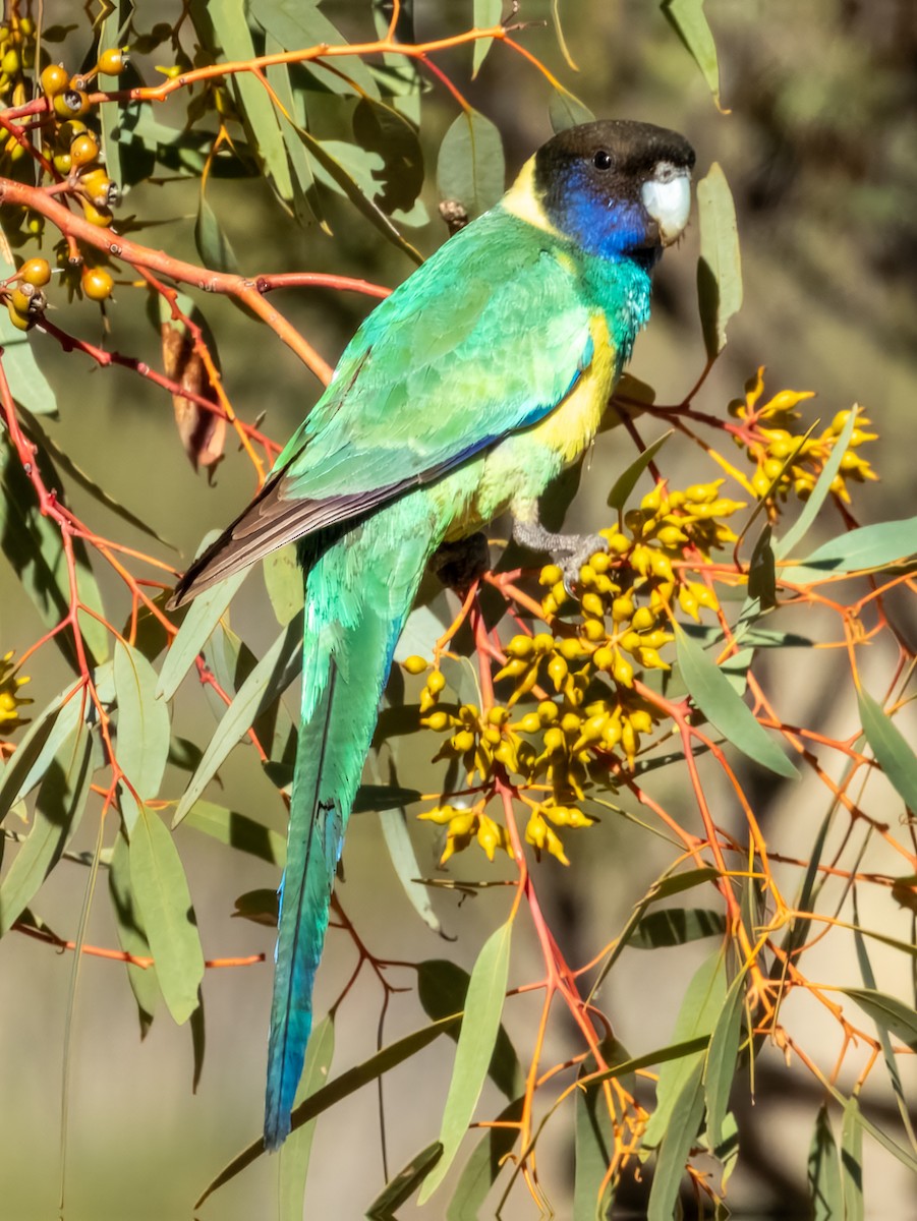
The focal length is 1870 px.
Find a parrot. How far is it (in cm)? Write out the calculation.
Location: (442, 471)
Opposite edges: (267, 1146), (604, 120)
Apparent size = √((604 - 267)² + (1146 - 120)²) = 1080 px
True size ≈ 37.0 cm
Depth = focal length × true size / apparent size = 1870 × 37.0 / 1080 = 64.1 cm
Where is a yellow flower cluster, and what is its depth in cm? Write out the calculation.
Location: (580, 671)
Opposite edges: (445, 857), (720, 480)
Apparent size = √((720 - 445)² + (857 - 480)²) = 467 px
True size ≈ 14.3 cm
Depth = focal length × true size / apparent size = 1870 × 14.3 / 467 = 57.3 cm
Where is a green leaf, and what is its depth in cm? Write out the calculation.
Location: (474, 1048)
Opposite edges: (425, 1202), (508, 921)
Apparent size = √((508 - 425)² + (1202 - 921)²) = 293 px
True size ≈ 8.9 cm
Depth = focal length × true size / apparent size = 1870 × 8.9 / 293 = 56.8 cm
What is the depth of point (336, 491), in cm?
59.4
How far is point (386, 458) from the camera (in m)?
0.617
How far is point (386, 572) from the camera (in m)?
0.617
